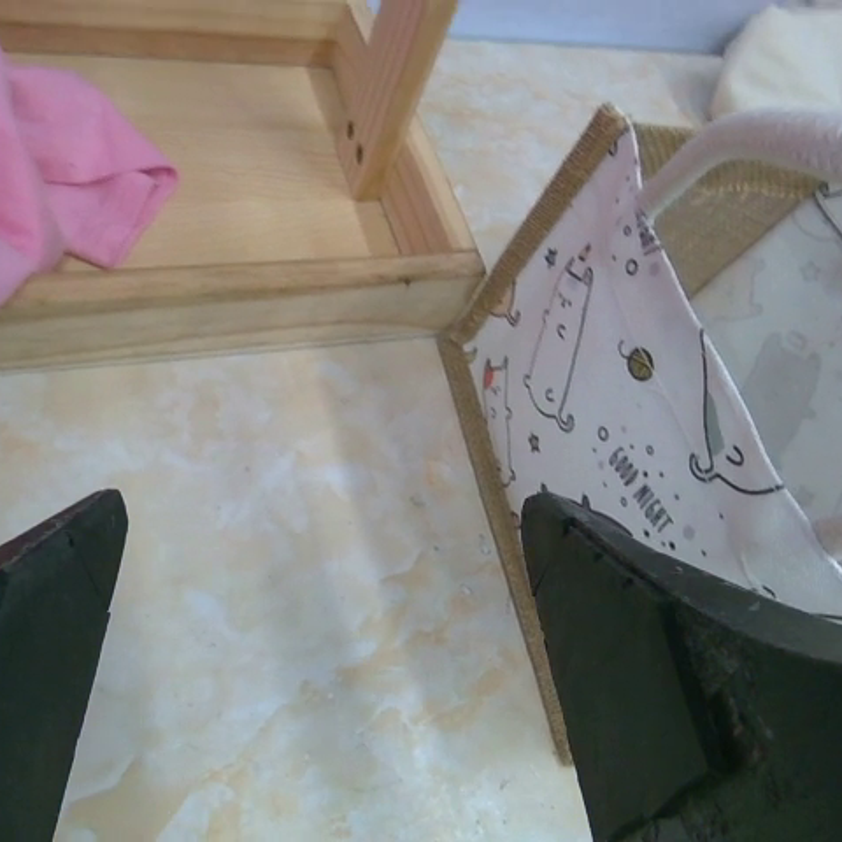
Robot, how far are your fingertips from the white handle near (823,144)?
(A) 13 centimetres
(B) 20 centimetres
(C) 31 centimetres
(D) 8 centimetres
(A) 13 centimetres

